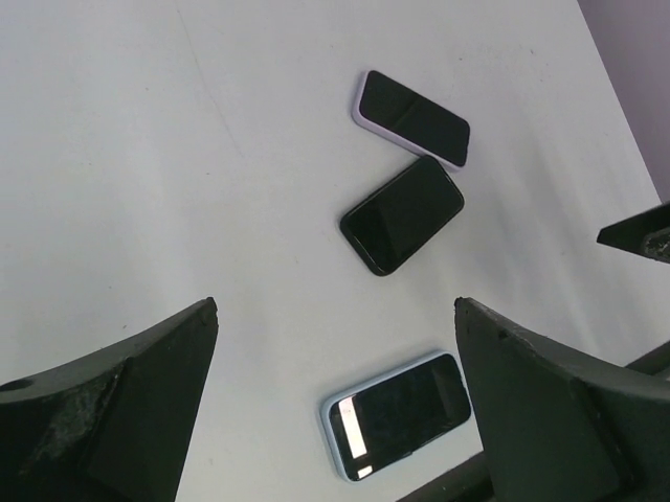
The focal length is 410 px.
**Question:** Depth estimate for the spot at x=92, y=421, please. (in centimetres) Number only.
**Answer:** 7.5

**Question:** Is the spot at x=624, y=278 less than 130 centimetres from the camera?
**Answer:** yes

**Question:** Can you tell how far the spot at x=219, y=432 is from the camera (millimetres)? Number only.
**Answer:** 324

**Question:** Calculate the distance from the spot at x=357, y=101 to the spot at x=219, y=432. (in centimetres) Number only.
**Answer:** 35.2

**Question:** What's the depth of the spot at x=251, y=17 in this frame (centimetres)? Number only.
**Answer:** 42.6

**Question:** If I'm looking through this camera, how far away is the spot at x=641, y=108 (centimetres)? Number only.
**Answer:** 70.2

